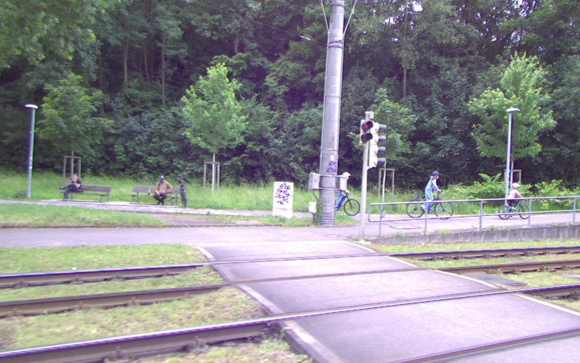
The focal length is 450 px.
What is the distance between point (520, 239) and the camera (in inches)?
521

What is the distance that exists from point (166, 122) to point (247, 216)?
19.5 meters

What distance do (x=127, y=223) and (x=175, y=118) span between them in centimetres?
2116

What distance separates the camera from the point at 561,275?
834 centimetres

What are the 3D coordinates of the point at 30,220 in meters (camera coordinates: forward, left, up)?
(11.21, 6.52, -0.95)

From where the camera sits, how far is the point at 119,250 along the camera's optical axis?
8160mm

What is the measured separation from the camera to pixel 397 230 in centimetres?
1224

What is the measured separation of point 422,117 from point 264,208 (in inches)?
572

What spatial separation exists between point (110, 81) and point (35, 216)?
34.3 meters

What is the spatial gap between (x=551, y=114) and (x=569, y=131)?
3.88 feet

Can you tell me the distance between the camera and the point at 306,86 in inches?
1298

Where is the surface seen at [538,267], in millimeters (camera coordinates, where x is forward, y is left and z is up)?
(9085, -5063, -1679)

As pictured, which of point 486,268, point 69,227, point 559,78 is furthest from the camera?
point 559,78

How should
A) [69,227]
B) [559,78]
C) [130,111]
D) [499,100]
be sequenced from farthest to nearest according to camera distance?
[130,111], [559,78], [499,100], [69,227]

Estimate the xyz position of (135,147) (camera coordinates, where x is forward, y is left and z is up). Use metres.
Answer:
(31.18, 10.84, 2.30)

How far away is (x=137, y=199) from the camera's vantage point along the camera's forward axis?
727 inches

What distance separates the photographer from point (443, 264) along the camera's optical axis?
841 cm

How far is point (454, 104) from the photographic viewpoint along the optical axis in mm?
26123

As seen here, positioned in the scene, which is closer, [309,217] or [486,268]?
[486,268]

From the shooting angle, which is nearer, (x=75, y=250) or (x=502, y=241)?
(x=75, y=250)

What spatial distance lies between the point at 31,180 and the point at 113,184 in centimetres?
483

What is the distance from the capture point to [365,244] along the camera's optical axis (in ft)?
32.2

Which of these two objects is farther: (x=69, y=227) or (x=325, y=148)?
(x=325, y=148)
